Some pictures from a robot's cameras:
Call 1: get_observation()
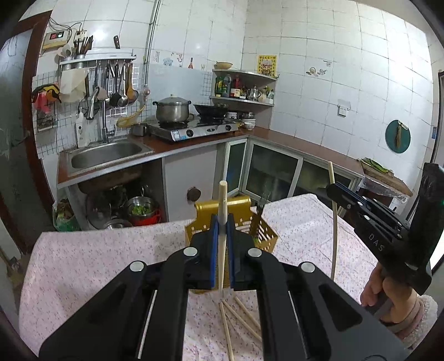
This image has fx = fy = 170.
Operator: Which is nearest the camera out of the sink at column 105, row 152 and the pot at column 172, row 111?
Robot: the sink
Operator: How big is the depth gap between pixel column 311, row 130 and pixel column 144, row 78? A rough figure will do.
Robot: approx. 56 cm
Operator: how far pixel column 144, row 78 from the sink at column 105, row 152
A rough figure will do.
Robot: approx. 68 cm
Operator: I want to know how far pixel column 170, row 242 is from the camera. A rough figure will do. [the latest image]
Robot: approx. 39 cm
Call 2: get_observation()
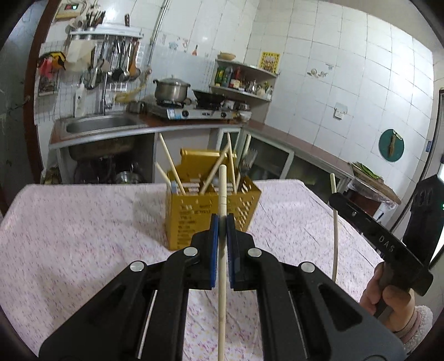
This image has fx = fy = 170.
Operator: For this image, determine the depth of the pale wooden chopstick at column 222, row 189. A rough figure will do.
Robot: approx. 14 cm
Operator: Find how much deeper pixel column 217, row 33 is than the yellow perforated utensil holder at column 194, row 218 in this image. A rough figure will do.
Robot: approx. 114 cm
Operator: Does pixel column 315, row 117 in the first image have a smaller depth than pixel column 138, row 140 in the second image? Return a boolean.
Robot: false
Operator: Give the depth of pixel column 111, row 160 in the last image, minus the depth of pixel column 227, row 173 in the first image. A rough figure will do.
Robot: -49 cm
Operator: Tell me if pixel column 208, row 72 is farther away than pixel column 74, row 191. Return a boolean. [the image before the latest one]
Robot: true
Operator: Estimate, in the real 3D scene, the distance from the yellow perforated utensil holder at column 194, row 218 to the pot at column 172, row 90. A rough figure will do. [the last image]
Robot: approx. 107 cm
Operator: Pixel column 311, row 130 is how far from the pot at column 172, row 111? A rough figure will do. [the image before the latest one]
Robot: approx. 145 cm
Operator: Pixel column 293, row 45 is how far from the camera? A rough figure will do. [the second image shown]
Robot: approx. 146 cm
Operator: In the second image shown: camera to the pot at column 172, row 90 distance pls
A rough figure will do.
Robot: approx. 104 cm
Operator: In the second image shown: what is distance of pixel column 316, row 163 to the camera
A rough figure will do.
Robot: approx. 121 cm
